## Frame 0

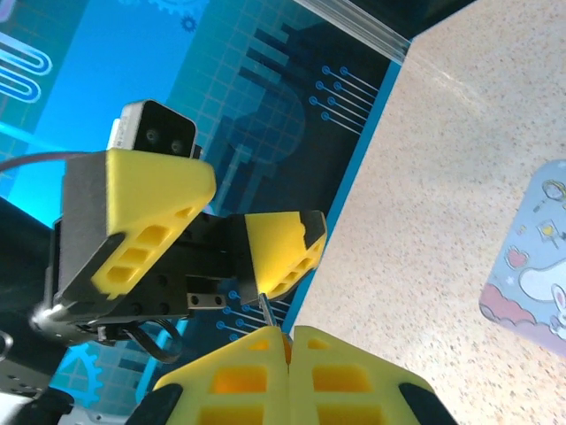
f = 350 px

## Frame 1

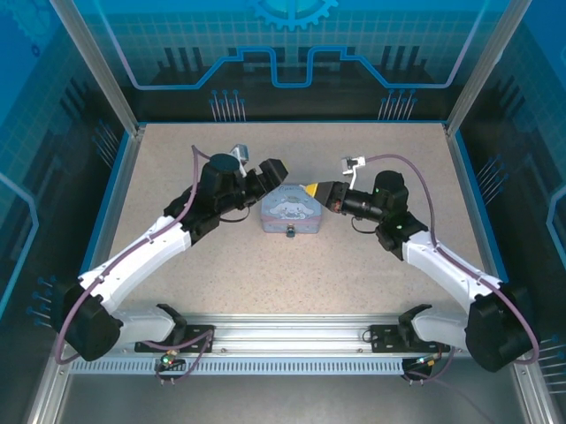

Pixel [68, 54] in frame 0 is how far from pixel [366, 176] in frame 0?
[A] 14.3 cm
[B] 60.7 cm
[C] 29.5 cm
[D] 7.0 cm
[B]
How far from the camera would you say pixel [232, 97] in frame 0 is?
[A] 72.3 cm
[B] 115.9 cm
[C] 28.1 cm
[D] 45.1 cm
[A]
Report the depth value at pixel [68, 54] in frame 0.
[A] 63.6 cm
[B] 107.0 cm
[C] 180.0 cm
[A]
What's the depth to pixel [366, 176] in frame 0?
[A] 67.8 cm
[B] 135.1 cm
[A]
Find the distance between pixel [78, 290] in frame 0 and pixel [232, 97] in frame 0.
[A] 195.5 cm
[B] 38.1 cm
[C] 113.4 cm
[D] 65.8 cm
[D]
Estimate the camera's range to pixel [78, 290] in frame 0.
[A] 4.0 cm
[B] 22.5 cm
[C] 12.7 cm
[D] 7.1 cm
[C]
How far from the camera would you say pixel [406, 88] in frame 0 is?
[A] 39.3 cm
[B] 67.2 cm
[B]
